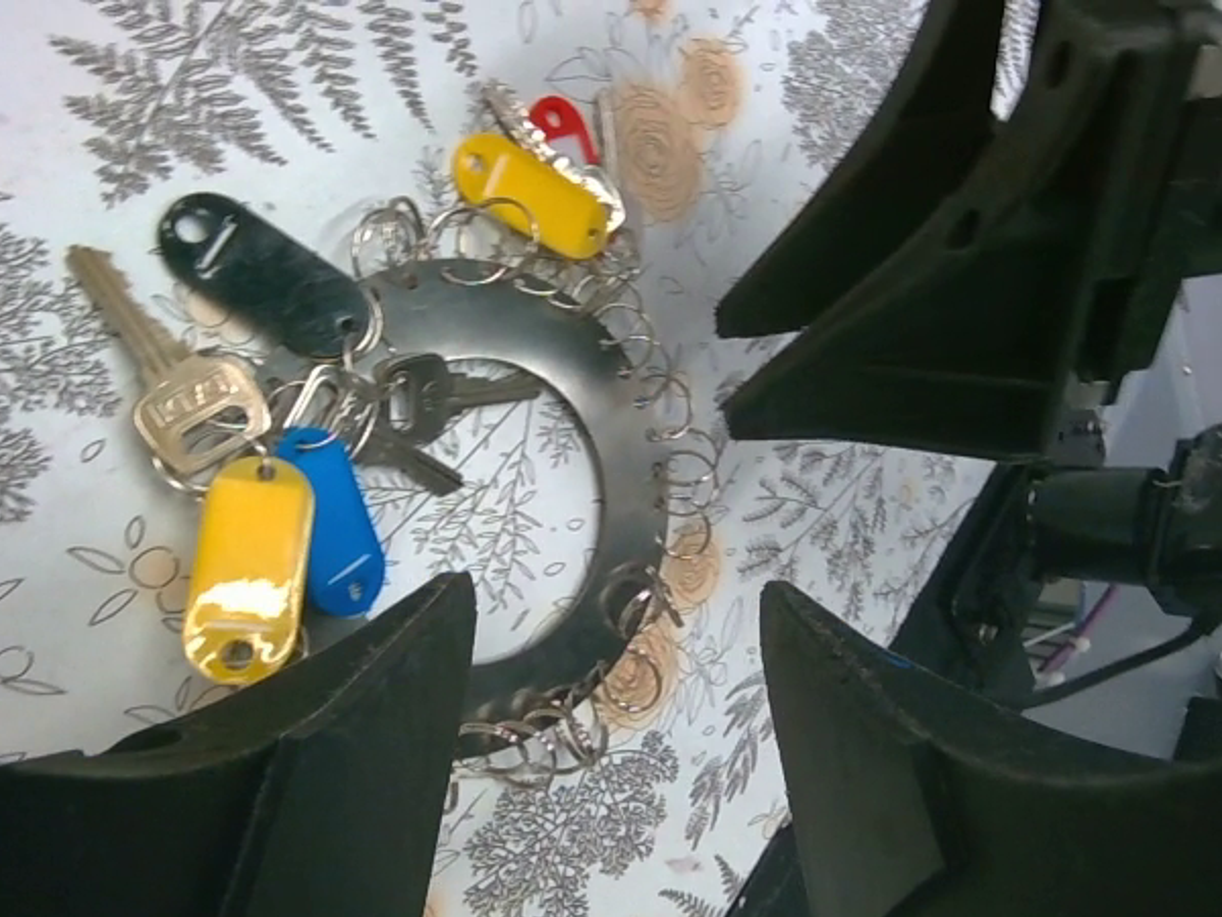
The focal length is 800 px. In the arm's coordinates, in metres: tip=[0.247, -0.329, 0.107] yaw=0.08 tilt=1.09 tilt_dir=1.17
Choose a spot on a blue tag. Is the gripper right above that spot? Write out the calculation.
Blue tag: pixel (345, 559)
Where the gripper would land: (406, 569)
Error right in the image ≈ -0.021 m
Error up in the image ≈ 0.004 m
Image right, in the arm's axes = (cos(yaw), sin(yaw)) = (cos(0.08), sin(0.08)) = (0.997, 0.080)
Image up, in the arm's axes = (-sin(yaw), cos(yaw)) = (-0.080, 0.997)
Move = error right · image right + error up · image up = -0.021 · (0.997, 0.080) + 0.004 · (-0.080, 0.997) = (-0.021, 0.002) m
Target = tip + move = (0.247, -0.329) + (-0.021, 0.002) = (0.226, -0.327) m
Length of the move = √((-0.021)² + 0.002²) = 0.021 m
Lined up (within 0.02 m)? 0.021 ≥ 0.02, so no
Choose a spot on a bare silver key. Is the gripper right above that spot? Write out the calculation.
Bare silver key: pixel (192, 388)
Where the gripper would land: (406, 569)
Error right in the image ≈ -0.055 m
Error up in the image ≈ 0.043 m
Image right, in the arm's axes = (cos(yaw), sin(yaw)) = (cos(0.08), sin(0.08)) = (0.997, 0.080)
Image up, in the arm's axes = (-sin(yaw), cos(yaw)) = (-0.080, 0.997)
Move = error right · image right + error up · image up = -0.055 · (0.997, 0.080) + 0.043 · (-0.080, 0.997) = (-0.058, 0.038) m
Target = tip + move = (0.247, -0.329) + (-0.058, 0.038) = (0.189, -0.291) m
Length of the move = √((-0.058)² + 0.038²) = 0.069 m
Lined up (within 0.02 m)? 0.069 ≥ 0.02, so no
